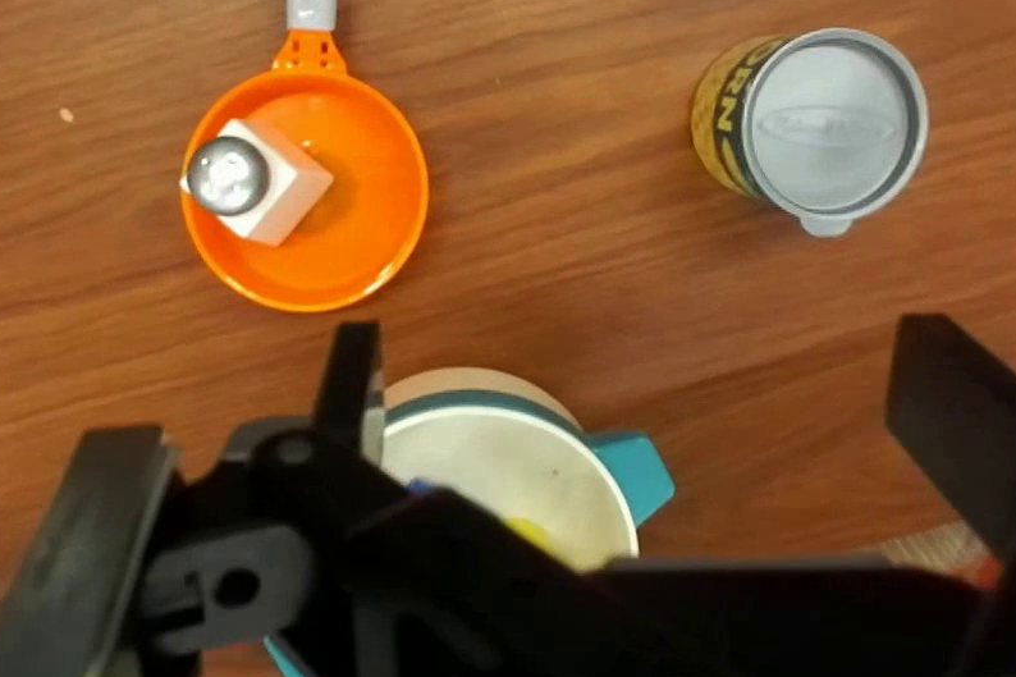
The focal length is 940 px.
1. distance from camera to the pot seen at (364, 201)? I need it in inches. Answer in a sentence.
Seen from the camera, the pot seen at (364, 201) lies at a depth of 14.4 inches.
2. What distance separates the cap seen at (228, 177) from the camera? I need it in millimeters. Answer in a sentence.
From the viewpoint of this photo, the cap seen at (228, 177) is 292 millimeters away.
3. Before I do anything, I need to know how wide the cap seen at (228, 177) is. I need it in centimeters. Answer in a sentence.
The span of the cap seen at (228, 177) from edge to edge is 2.4 centimeters.
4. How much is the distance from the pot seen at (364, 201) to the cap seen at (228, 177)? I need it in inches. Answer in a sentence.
The vector from the pot seen at (364, 201) to the cap seen at (228, 177) has a length of 3.2 inches.
